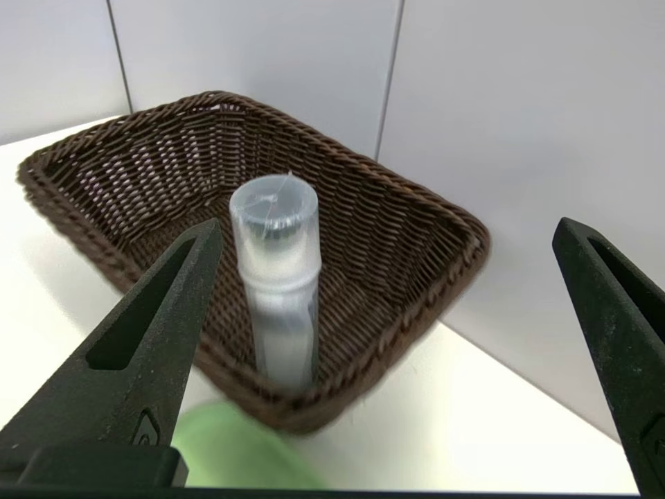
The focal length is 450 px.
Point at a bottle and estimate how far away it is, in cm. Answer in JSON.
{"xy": [278, 278], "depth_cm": 20.5}
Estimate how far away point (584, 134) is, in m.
0.237
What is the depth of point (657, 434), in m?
0.076
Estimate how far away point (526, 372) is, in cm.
33.9
